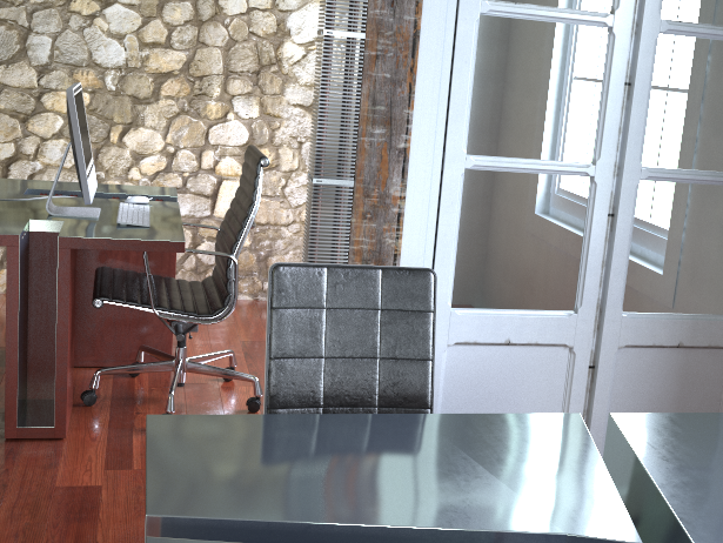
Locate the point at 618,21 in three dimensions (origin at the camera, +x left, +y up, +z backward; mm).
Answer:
(-737, 715, -2932)

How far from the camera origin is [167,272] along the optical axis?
455cm

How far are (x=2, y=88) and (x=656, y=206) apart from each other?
3.68 metres

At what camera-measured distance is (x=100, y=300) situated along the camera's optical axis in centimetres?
385

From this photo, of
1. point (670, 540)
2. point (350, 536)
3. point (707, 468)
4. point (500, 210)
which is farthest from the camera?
point (500, 210)

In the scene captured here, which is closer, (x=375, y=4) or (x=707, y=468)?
(x=707, y=468)

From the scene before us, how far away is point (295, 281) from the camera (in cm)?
259

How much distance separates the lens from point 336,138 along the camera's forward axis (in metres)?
2.83

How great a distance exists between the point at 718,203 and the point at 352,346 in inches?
51.1

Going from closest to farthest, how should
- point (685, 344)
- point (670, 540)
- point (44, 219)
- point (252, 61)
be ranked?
point (670, 540) < point (685, 344) < point (44, 219) < point (252, 61)

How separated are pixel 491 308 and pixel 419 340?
0.49 meters

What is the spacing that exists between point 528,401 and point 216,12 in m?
3.26

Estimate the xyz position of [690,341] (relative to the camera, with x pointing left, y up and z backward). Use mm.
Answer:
(-1034, -220, -3209)

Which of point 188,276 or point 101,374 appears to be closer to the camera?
point 101,374

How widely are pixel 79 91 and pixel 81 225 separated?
567 mm

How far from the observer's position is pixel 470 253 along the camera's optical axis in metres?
3.02

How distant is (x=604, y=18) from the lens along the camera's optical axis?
2.92 m

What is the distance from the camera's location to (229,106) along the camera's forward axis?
18.7 feet

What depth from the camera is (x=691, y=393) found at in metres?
3.27

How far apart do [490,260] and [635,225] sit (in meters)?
0.47

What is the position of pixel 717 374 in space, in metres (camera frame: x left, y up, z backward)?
(-1.14, -0.33, -3.27)

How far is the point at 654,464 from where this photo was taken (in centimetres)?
214

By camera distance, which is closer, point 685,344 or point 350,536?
point 350,536
